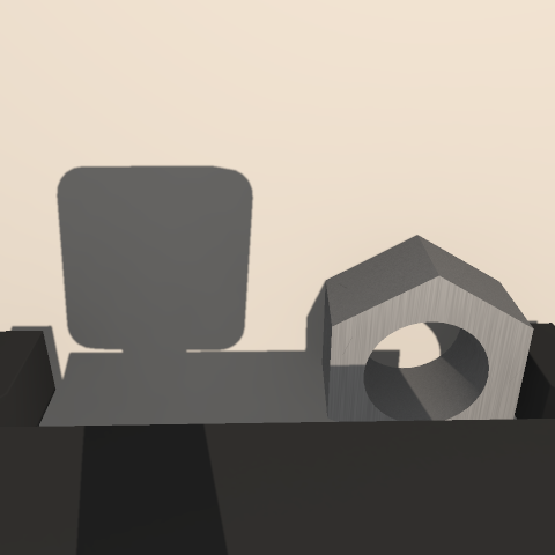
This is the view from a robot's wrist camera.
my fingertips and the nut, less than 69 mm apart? Yes
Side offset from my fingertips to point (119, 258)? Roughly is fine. 35 mm to the left
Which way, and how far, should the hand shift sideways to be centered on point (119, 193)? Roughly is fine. 33 mm to the left
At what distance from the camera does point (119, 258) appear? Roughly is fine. ~134 mm
